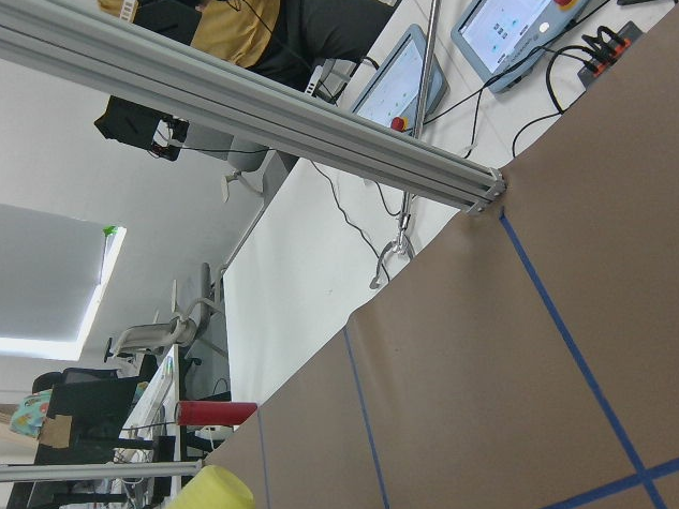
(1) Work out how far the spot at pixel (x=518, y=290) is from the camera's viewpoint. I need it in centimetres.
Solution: 63.5cm
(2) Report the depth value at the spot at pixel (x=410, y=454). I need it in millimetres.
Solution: 745mm
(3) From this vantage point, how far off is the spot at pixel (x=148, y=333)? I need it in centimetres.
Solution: 285.0cm
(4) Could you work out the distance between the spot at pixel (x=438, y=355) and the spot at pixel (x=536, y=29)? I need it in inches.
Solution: 21.0in
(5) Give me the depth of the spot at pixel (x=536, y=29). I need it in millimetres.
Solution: 780mm
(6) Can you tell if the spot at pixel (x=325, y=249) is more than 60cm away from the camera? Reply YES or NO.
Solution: YES
